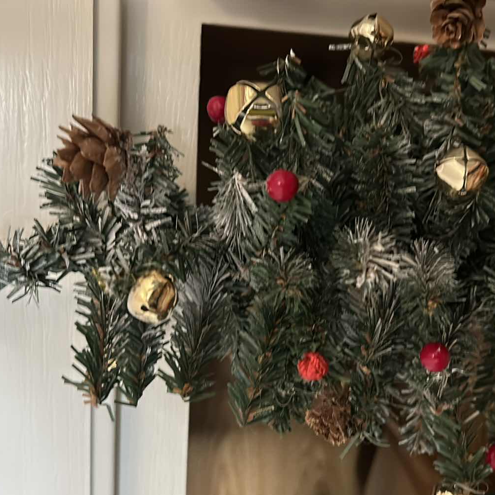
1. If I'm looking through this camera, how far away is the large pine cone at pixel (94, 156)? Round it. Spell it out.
thirty centimetres
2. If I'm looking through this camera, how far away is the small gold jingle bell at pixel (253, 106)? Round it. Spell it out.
thirty centimetres
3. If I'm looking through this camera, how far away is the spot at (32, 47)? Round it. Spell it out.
thirty-nine centimetres
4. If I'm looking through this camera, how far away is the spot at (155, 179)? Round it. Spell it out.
thirty-three centimetres
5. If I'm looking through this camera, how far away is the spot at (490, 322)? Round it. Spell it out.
thirty-six centimetres
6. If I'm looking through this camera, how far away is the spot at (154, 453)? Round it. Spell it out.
forty-six centimetres
